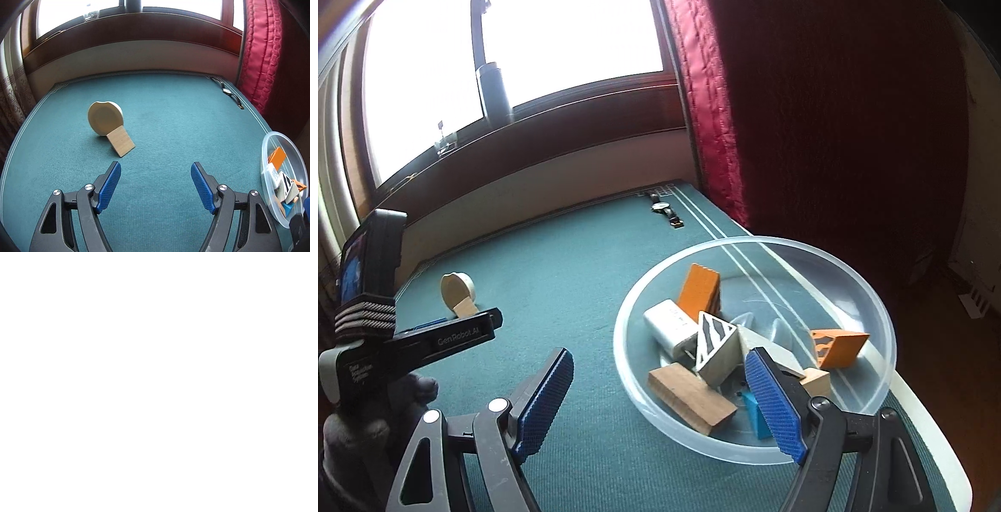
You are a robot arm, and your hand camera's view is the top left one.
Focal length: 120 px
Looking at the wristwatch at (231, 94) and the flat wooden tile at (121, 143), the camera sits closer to the flat wooden tile.
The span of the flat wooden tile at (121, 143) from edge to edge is 3.0 centimeters.
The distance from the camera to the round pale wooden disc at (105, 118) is 18.0 centimeters.
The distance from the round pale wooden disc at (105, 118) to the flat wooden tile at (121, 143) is 4.8 centimeters.
